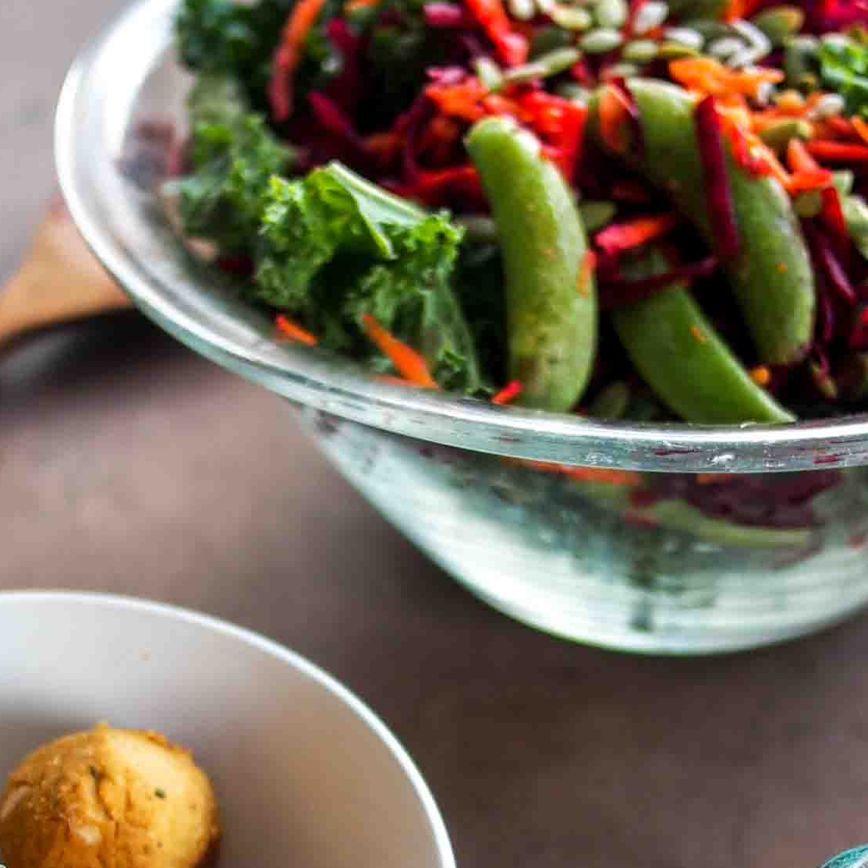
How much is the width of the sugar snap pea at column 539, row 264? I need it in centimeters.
1.7 centimeters.
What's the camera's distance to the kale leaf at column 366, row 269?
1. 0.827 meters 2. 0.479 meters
2
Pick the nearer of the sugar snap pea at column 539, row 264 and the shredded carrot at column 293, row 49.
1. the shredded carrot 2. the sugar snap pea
2
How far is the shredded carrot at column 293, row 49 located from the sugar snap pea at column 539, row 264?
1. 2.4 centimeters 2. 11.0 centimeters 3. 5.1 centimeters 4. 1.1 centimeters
2
